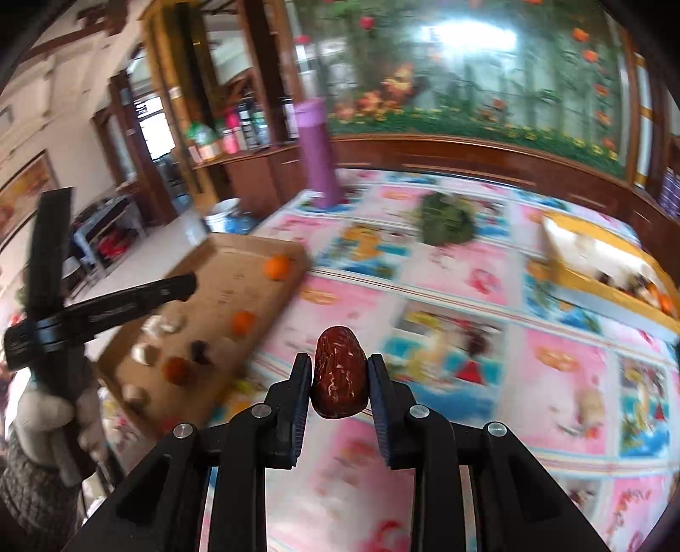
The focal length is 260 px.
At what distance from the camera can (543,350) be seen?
7.98 inches

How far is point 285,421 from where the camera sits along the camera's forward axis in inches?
2.98

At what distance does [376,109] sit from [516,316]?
49.32 inches

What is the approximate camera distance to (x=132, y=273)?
2.239 meters

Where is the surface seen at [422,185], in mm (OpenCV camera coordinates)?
(179, -224, 491)

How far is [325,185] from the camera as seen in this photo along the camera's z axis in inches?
18.69

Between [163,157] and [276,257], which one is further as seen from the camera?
[163,157]

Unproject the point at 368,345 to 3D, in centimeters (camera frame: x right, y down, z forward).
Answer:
(3.2, 5.3, 25.7)

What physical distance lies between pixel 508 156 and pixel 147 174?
3.887 m

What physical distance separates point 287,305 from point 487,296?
0.805 feet

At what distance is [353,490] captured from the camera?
6.19 inches

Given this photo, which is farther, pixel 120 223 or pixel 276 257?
pixel 120 223

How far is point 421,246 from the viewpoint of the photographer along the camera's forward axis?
1.181 feet

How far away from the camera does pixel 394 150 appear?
1130mm

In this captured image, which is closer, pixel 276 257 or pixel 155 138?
pixel 276 257

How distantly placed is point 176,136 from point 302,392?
2.447 m

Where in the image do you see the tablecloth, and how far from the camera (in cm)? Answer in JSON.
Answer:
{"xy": [489, 272], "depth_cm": 29.7}

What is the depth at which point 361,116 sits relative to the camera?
1129 mm
